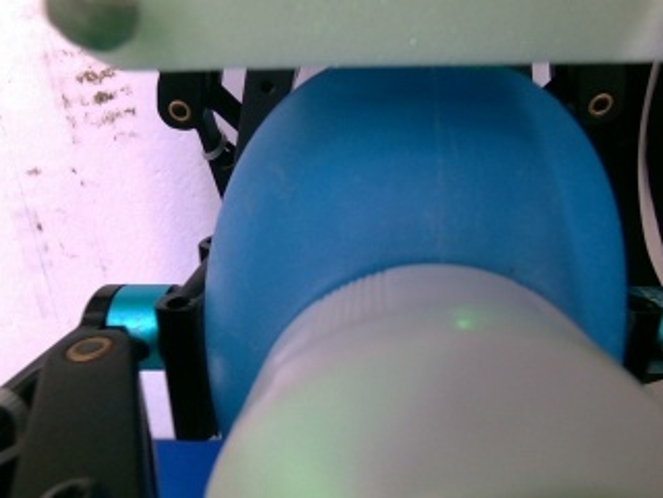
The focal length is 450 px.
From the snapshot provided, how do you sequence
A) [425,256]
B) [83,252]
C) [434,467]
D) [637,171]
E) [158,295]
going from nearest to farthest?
[434,467] → [425,256] → [158,295] → [83,252] → [637,171]

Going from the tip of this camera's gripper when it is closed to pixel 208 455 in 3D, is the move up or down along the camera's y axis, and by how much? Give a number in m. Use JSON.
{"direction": "down", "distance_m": 0.121}

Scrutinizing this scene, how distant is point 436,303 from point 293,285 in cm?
2.7

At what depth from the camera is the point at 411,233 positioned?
7.6 cm

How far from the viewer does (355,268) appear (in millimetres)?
76

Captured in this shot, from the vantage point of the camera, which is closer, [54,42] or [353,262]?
[353,262]

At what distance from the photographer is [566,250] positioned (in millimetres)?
79

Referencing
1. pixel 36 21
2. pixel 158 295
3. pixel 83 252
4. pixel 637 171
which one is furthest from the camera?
pixel 637 171

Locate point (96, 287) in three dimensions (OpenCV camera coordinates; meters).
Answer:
(-0.141, 0.023, 0.274)

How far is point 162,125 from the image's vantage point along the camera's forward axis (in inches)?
9.66

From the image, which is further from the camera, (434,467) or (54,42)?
(54,42)

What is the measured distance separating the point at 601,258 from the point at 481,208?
2.5cm

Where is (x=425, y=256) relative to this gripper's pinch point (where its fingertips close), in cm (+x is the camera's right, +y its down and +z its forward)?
(0.2, -0.6, -3.8)

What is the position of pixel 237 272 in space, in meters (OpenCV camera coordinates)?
(-0.018, 0.005, 0.086)

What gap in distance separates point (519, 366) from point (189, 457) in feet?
0.91

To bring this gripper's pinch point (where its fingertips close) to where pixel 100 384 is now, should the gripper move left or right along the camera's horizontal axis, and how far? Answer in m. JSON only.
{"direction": "left", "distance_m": 0.052}

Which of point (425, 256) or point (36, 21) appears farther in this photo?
point (36, 21)

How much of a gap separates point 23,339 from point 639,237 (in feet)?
1.41

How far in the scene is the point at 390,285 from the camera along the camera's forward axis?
0.232ft

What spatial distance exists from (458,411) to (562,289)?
3.9cm

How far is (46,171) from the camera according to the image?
25.7 centimetres

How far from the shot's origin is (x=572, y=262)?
7.9 centimetres

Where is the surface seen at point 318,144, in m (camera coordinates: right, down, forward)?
(-0.002, -0.019, 0.083)

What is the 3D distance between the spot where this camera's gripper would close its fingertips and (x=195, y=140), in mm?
172

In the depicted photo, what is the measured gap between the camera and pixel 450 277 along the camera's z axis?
0.07 metres

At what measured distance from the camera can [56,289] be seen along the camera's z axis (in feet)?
0.91
